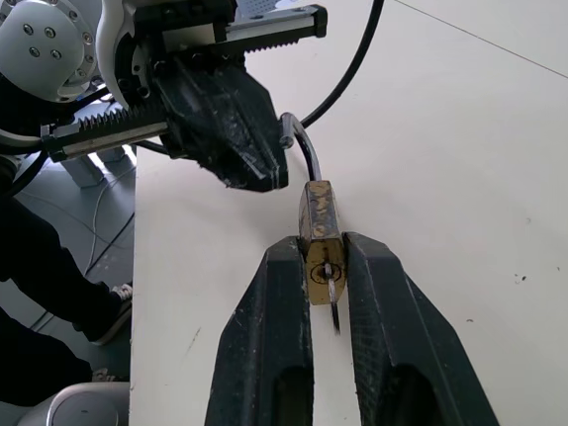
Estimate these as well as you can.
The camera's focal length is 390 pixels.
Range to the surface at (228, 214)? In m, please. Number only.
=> 0.321
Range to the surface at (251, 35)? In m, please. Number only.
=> 0.162
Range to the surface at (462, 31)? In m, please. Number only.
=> 0.419
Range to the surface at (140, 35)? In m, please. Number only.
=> 0.136
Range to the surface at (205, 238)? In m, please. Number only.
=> 0.310
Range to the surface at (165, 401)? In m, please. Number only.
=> 0.229
